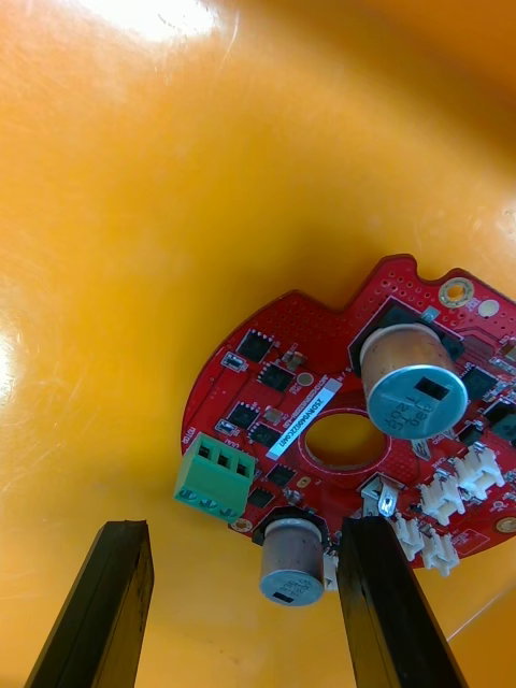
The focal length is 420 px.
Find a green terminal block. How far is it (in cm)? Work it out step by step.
Position in the image: (216, 473)
Endpoints: (182, 464), (249, 493)
Apparent size = √((249 − 182)² + (493 − 464)²) = 73 px
True size ≈ 1.7 cm
Depth = focal length × true size / apparent size = 420 × 1.7 / 73 = 9.8 cm
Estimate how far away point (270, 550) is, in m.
0.108
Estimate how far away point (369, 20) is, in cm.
6.7
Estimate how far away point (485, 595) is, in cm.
14.7
